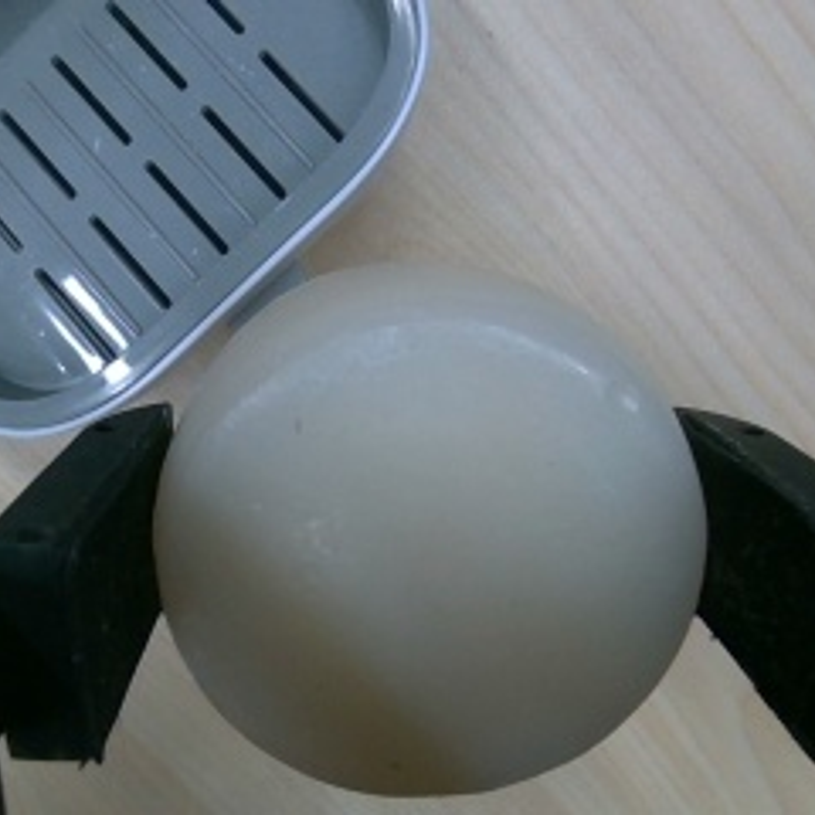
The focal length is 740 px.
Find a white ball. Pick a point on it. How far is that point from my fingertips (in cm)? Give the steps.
Where the fingertips would meet: pixel (413, 450), depth ≈ 11.2 cm
White ball: pixel (432, 517), depth ≈ 7.7 cm
Forward = object depth - fingertip depth = 7.7 - 11.2 = -3.5 cm
Right of the fingertips ≈ -0.1 cm
Down from the fingertips ≈ 0.5 cm
Total distance = √(forward² + right² + down²) = √((-3.5)² + (-0.1)² + 0.5²) = 3.5 cm
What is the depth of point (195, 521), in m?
0.080
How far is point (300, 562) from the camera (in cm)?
7.9
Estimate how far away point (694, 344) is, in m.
0.200
